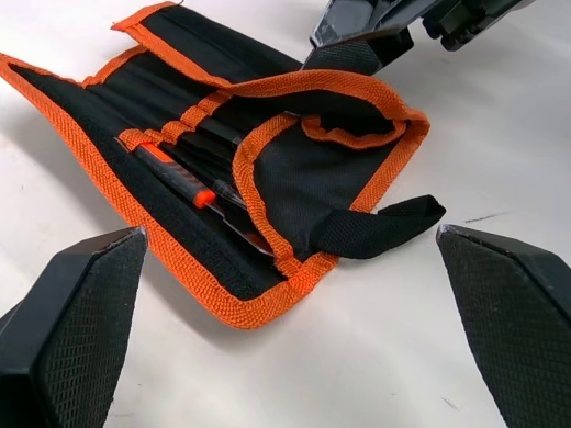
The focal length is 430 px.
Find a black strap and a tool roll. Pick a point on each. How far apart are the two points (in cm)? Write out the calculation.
Black strap: at (348, 234), depth ≈ 17.2 cm
Tool roll: at (253, 162), depth ≈ 19.2 cm
Difference in the image plane ≈ 4.9 cm
Depth difference = 19.2 - 17.2 = 2.0 cm
Straight-line distance = sqrt(difference in the image plane^2 + depth difference^2) = sqrt(4.9^2 + 2.0^2) = 5.3 cm
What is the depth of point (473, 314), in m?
0.087
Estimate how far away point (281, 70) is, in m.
0.225
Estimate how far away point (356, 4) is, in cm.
17.4
